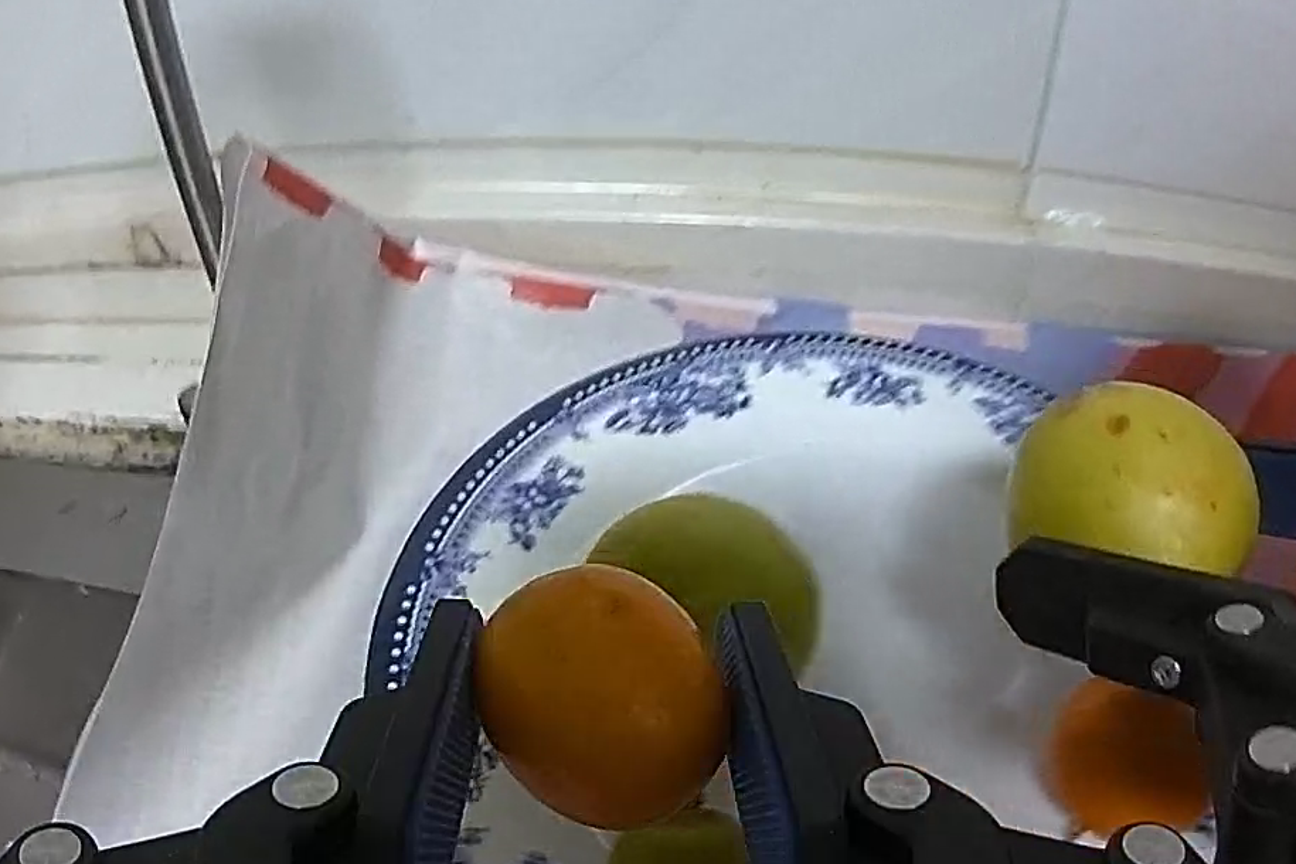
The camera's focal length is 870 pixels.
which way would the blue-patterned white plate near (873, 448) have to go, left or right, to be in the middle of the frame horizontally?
Left
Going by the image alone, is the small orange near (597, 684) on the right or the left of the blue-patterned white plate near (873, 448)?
Left
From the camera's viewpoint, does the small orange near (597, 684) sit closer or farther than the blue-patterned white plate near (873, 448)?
Closer
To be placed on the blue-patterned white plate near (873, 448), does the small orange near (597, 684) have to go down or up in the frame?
Up
